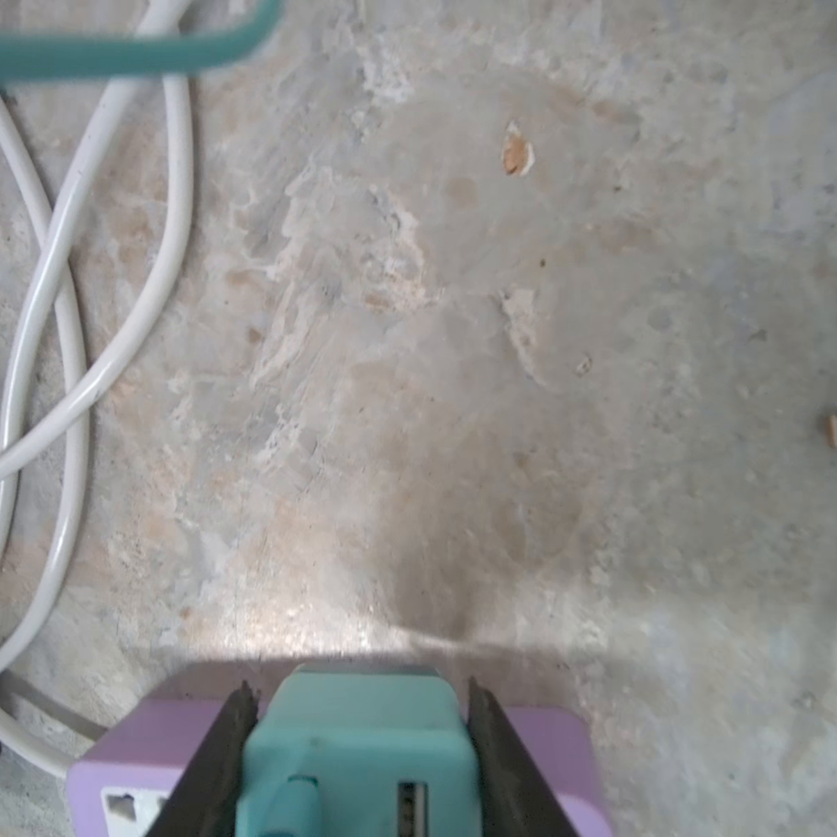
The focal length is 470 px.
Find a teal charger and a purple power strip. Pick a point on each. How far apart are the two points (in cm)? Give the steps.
Teal charger: pixel (358, 762), depth ≈ 7.7 cm
Purple power strip: pixel (140, 754), depth ≈ 14.6 cm
Offset in the image plane ≈ 8.0 cm
Depth offset = 14.6 − 7.7 = 6.9 cm
Total distance = √(offset in the image plane² + depth offset²) = √(8.0² + 6.9²) = 10.6 cm
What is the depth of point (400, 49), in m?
0.126
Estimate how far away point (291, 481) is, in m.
0.149
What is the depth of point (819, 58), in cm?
10.4
